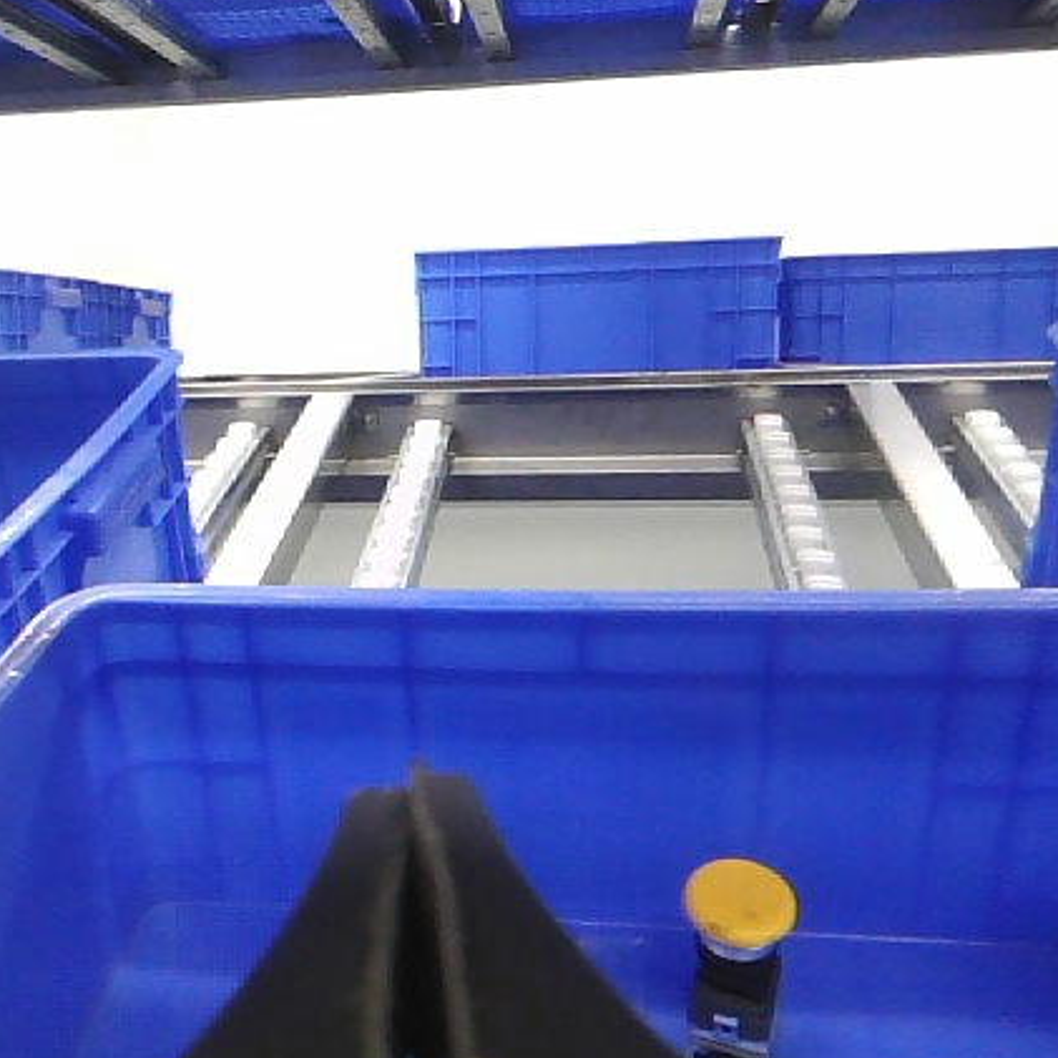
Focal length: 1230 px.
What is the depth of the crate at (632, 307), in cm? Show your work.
True size: about 37.5 cm
Edges: (424, 316), (775, 302)
Size in pixels = sqrt((775 - 424)^2 + (316 - 302)^2) = 351 px
Distance from the camera = focal length * true size / size in pixels = 1230 * 37.5 / 351 = 131.4 cm
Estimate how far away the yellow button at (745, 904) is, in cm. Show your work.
True size: about 3.7 cm
Edges: (684, 904), (795, 904)
Size in pixels = 795 - 684 = 111 px
Distance from the camera = focal length * true size / size in pixels = 1230 * 3.7 / 111 = 41.0 cm
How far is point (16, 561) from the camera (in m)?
0.549
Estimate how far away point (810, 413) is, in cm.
102.5
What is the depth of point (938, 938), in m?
0.494
